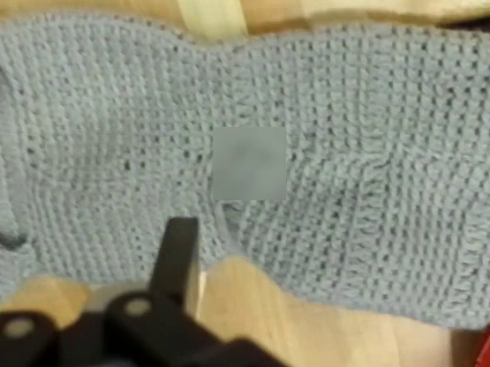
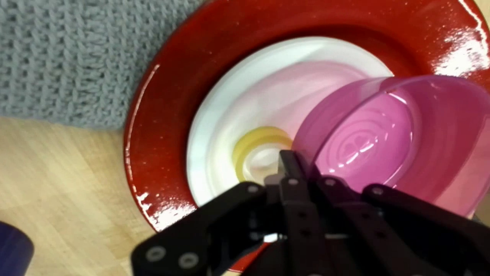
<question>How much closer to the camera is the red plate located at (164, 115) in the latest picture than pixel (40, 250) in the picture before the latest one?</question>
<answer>17.9 cm.</answer>
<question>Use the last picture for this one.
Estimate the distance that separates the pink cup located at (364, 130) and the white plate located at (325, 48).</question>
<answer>6.2 cm.</answer>
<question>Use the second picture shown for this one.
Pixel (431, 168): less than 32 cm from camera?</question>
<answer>Yep.</answer>
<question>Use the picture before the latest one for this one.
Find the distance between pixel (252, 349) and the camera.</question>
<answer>9.6 cm.</answer>
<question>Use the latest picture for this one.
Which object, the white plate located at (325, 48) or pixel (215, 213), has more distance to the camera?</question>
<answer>The white plate located at (325, 48).</answer>
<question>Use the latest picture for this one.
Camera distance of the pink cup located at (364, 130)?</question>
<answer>18.7 cm.</answer>
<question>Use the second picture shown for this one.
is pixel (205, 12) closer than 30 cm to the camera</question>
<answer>Yep.</answer>
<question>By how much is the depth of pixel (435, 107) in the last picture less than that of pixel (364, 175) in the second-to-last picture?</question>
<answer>11.9 cm.</answer>
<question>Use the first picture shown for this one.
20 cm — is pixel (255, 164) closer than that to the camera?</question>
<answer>Nope.</answer>
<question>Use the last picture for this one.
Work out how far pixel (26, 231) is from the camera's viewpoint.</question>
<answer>22.9 cm.</answer>
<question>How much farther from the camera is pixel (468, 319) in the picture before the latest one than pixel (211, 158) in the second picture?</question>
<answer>12.6 cm.</answer>
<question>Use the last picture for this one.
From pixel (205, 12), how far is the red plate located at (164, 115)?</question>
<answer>6.4 cm.</answer>
